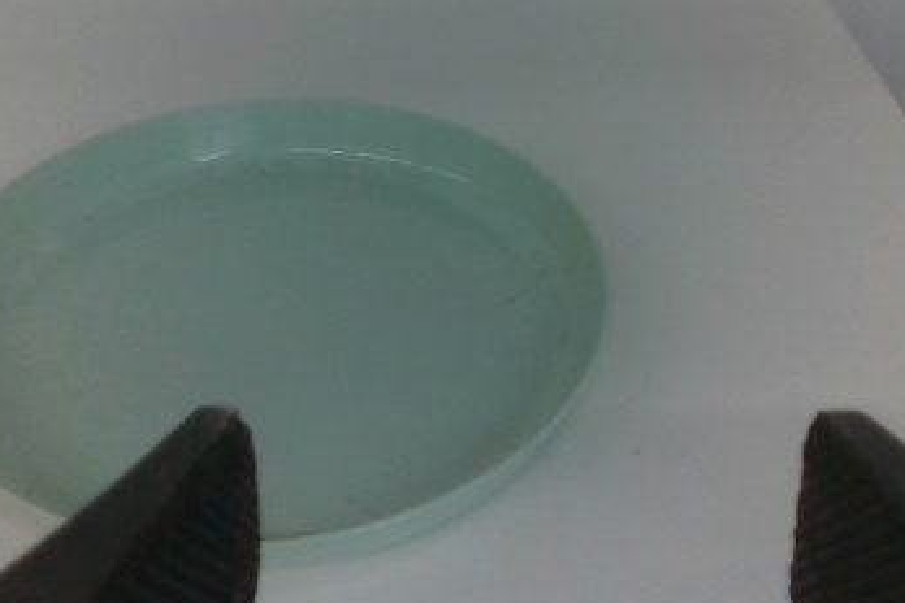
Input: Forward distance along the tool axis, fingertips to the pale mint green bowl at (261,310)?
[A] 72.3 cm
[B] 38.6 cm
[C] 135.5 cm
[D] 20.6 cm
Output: D
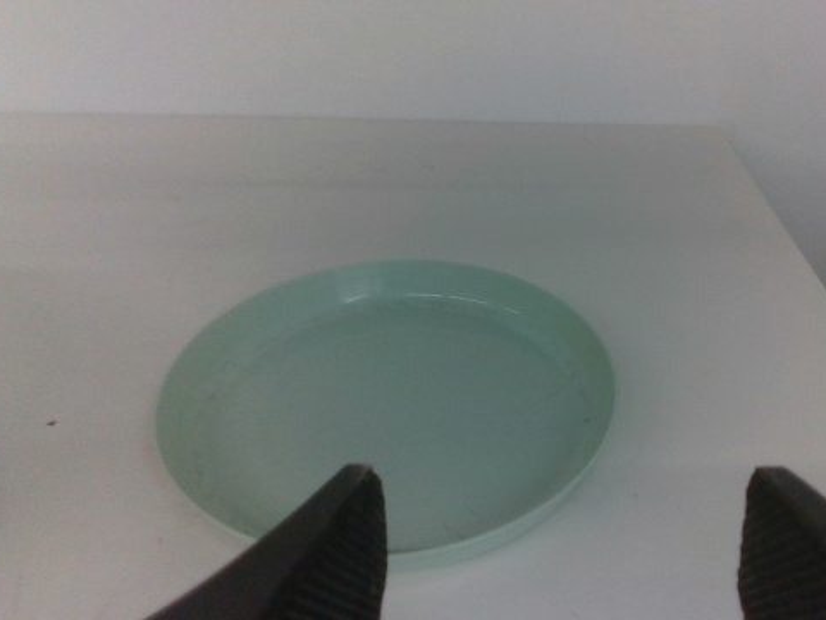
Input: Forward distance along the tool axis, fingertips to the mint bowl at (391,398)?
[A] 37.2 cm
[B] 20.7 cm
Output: B
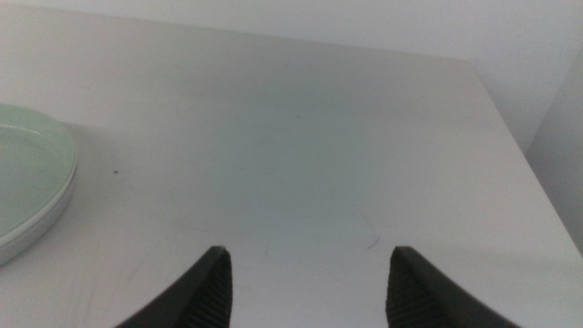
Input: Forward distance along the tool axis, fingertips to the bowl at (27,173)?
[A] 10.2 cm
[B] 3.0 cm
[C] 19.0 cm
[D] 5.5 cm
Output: C
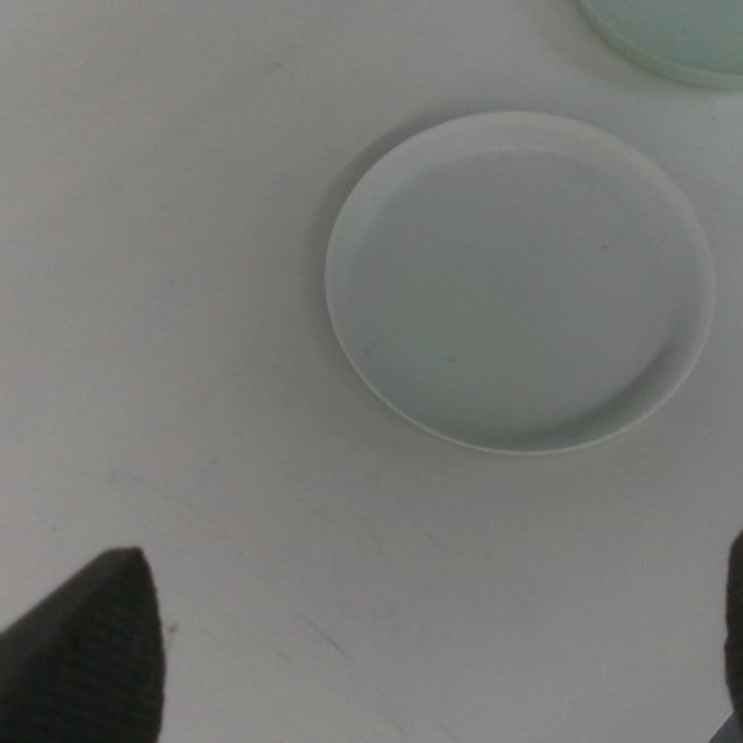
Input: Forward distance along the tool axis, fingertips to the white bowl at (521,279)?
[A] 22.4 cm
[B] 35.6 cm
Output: B
